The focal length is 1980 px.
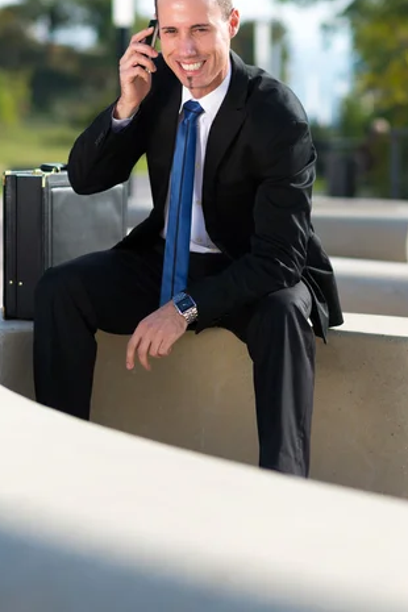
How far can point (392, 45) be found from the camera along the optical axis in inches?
1435

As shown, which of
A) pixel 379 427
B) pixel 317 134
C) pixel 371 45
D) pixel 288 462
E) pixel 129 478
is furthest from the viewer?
pixel 317 134

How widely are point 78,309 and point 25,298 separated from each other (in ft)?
2.03

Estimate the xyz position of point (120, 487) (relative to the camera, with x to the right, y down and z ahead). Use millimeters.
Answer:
(-138, 299, 3265)

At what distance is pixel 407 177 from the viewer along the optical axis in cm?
2712

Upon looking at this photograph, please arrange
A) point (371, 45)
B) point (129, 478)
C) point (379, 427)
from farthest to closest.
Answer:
point (371, 45) → point (379, 427) → point (129, 478)

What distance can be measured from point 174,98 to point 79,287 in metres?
0.64

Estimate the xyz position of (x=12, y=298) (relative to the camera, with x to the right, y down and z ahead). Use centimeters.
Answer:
(-63, -3, 647)

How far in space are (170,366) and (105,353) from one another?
0.92ft

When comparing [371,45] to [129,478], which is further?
[371,45]

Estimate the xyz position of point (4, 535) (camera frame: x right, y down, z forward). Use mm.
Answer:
(-310, 356, 3080)

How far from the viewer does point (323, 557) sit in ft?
9.07

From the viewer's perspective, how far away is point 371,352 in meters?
6.07

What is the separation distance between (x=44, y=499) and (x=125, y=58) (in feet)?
9.08

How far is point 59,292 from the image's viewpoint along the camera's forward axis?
586cm

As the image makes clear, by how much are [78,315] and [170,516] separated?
2.90m

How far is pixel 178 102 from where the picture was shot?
5.94 metres

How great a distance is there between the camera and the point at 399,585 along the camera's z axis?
103 inches

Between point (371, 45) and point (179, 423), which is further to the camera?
point (371, 45)

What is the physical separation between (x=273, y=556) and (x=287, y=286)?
2.84 meters

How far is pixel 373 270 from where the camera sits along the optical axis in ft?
28.8

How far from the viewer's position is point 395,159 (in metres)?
27.3

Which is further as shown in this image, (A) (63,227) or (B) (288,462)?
(A) (63,227)
